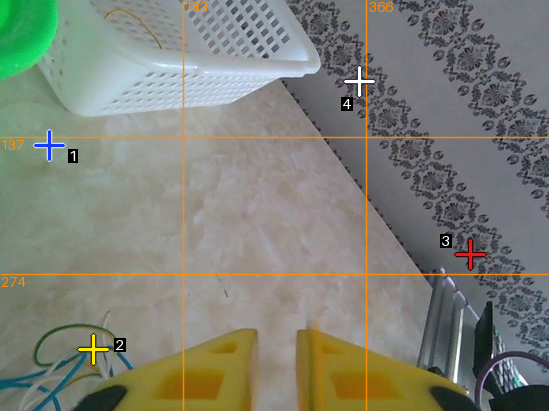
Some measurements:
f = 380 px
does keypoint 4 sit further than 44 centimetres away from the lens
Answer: Yes
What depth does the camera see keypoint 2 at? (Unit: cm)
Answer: Roughly 20.8 centimetres
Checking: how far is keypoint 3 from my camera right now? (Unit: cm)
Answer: Roughly 59.0 centimetres
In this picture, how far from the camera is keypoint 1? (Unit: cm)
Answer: Roughly 25.1 centimetres
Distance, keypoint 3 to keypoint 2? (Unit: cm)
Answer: Roughly 56.1 centimetres
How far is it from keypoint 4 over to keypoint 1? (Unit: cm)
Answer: Roughly 45.6 centimetres
